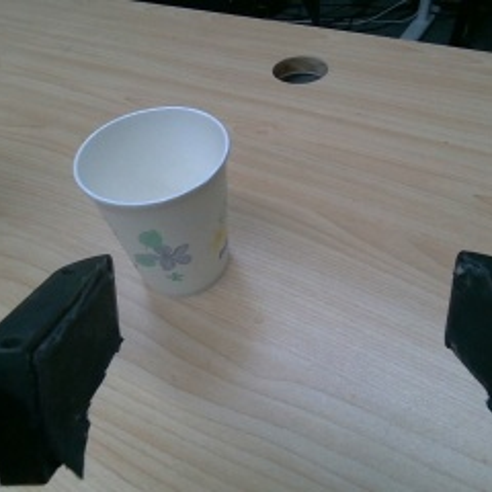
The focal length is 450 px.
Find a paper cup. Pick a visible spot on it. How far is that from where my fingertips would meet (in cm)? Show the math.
Where the fingertips would meet: pixel (280, 280), depth ≈ 11.2 cm
Paper cup: pixel (150, 158), depth ≈ 23.8 cm
Ahead = object depth - fingertip depth = 23.8 - 11.2 = 12.6 cm
Right of the fingertips ≈ -5.9 cm
Down from the fingertips ≈ -5.6 cm
Distance = √(ahead² + right² + down²) = √(12.6² + (-5.9)² + (-5.6)²) = 15.0 cm
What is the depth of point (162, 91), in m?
0.396
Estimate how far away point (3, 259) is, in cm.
27.8
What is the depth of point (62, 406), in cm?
7.0
